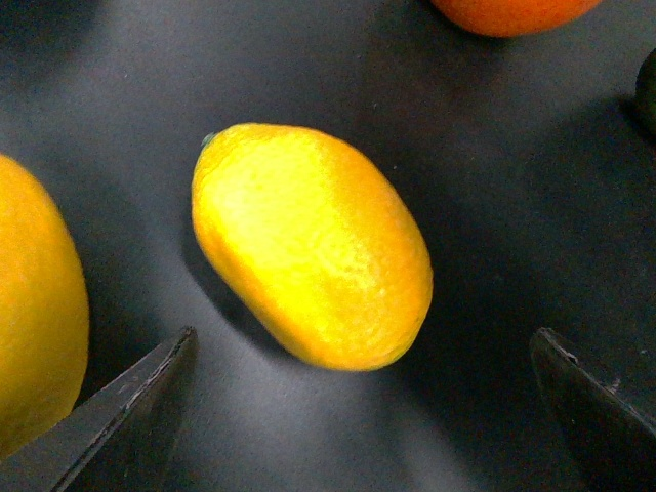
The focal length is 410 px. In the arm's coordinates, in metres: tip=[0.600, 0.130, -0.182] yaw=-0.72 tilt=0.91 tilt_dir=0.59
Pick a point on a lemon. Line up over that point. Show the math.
Lemon: at (303, 228)
Going straight down, the gripper lands at: (360, 342)
Error right in the image: about -0.018 m
Error up in the image: about 0.024 m
Image right, in the arm's axes = (cos(yaw), sin(yaw)) = (cos(-0.72), sin(-0.72)) = (0.752, -0.659)
Image up, in the arm's axes = (-sin(yaw), cos(yaw)) = (0.659, 0.752)
Move = error right * image right + error up * image up = -0.018 * (0.752, -0.659) + 0.024 * (0.659, 0.752) = (0.002, 0.030) m
New position = tip + move = (0.600, 0.130) + (0.002, 0.030) = (0.602, 0.160) m
Length of the move = sqrt(0.002^2 + 0.030^2) = 0.030 m
Lined up already (within 0.02 m)? 0.030 >= 0.02, so no
